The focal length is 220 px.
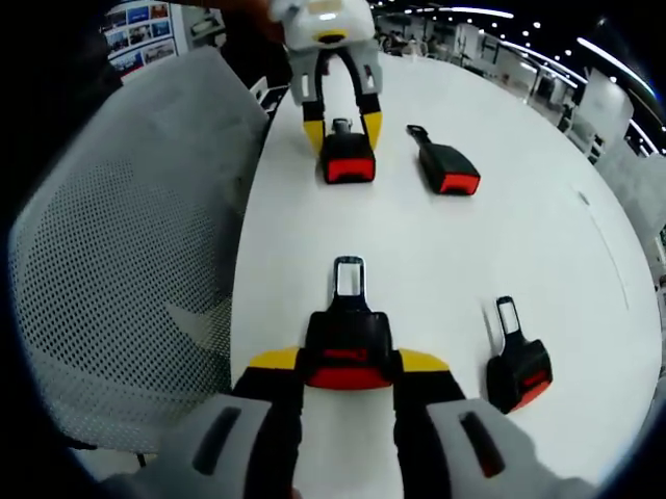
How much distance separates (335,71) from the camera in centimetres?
53.5

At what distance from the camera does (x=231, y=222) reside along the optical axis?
209 mm

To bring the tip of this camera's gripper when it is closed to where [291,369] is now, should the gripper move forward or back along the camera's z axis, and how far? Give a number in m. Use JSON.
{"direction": "back", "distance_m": 0.043}

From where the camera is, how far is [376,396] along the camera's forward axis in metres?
0.12

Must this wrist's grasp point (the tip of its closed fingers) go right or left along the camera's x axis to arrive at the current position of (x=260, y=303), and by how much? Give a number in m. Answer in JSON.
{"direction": "left", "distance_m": 0.062}

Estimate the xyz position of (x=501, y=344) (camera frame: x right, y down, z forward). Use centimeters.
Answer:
(12.3, 6.9, 12.5)

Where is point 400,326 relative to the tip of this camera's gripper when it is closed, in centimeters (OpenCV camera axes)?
(3.6, -1.3, 1.4)

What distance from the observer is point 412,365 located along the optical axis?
86 millimetres

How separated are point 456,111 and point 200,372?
1.876ft

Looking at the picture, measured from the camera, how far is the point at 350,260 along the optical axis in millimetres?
160

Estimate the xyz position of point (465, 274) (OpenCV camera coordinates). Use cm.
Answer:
(10.1, 1.6, 15.7)

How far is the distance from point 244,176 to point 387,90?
0.39m

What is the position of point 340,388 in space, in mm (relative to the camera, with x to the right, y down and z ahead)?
(0, 73, 105)

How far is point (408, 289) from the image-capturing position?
15.3 centimetres

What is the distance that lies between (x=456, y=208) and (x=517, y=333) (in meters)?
0.13

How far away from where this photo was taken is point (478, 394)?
0.356ft

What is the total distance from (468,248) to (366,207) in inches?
3.91

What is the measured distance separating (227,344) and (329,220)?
0.440ft

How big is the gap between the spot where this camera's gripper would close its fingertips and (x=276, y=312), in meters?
0.06

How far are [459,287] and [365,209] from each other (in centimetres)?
10.4

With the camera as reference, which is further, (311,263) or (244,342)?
(311,263)

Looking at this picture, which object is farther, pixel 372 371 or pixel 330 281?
pixel 330 281

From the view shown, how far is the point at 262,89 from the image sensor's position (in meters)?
0.66

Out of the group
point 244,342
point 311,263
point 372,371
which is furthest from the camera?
point 311,263

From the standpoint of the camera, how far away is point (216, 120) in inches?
7.95

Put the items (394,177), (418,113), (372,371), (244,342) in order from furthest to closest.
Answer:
(418,113), (394,177), (244,342), (372,371)

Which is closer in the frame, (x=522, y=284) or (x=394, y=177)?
(x=522, y=284)
